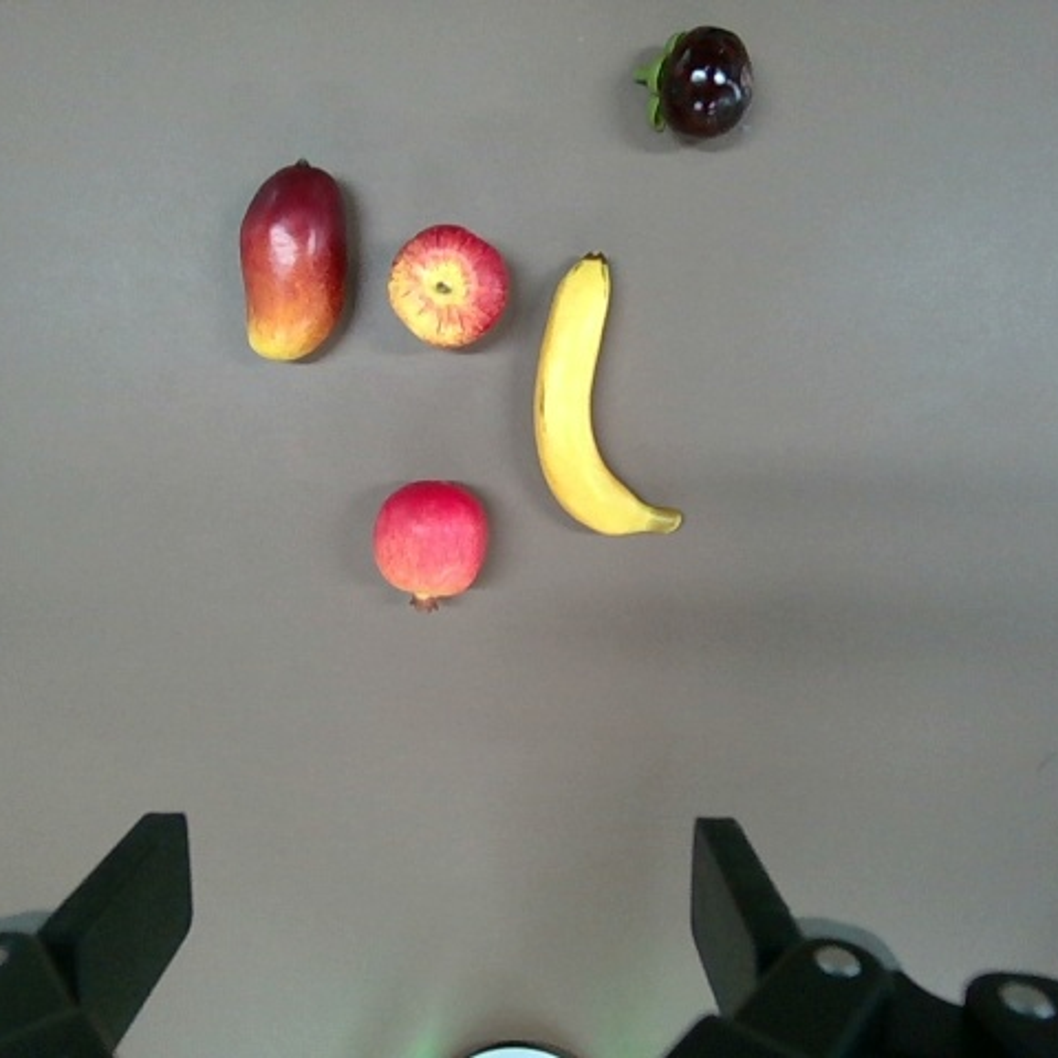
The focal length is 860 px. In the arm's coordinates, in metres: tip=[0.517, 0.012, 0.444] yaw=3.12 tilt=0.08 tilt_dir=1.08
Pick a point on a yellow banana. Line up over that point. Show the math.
Yellow banana: at (571, 397)
Going straight down, the gripper lands at: (503, 523)
Error right in the picture ≈ 0.047 m
Error up in the picture ≈ 0.087 m
Picture right, in the arm's axes = (cos(yaw), sin(yaw)) = (cos(3.12), sin(3.12)) = (-1.000, 0.022)
Picture up, in the arm's axes = (-sin(yaw), cos(yaw)) = (-0.022, -1.000)
Move = error right · picture right + error up · picture up = 0.047 · (-1.000, 0.022) + 0.087 · (-0.022, -1.000) = (-0.049, -0.086) m
Goal = tip + move = (0.517, 0.012) + (-0.049, -0.086) = (0.468, -0.074) m
Distance to move = √((-0.049)² + (-0.086)²) = 0.099 m
Already lined up (within 0.02 m)? 0.099 ≥ 0.02, so no
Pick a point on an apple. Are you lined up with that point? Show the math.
Apple: at (446, 287)
Going straight down, the gripper lands at: (503, 523)
Error right in the picture ≈ -0.029 m
Error up in the picture ≈ 0.154 m
Picture right, in the arm's axes = (cos(yaw), sin(yaw)) = (cos(3.12), sin(3.12)) = (-1.000, 0.022)
Picture up, in the arm's axes = (-sin(yaw), cos(yaw)) = (-0.022, -1.000)
Move = error right · picture right + error up · picture up = -0.029 · (-1.000, 0.022) + 0.154 · (-0.022, -1.000) = (0.026, -0.155) m
Goal = tip + move = (0.517, 0.012) + (0.026, -0.155) = (0.543, -0.143) m
Distance to move = √(0.026² + (-0.155)²) = 0.157 m
Lined up (within 0.02 m)? 0.157 ≥ 0.02, so no
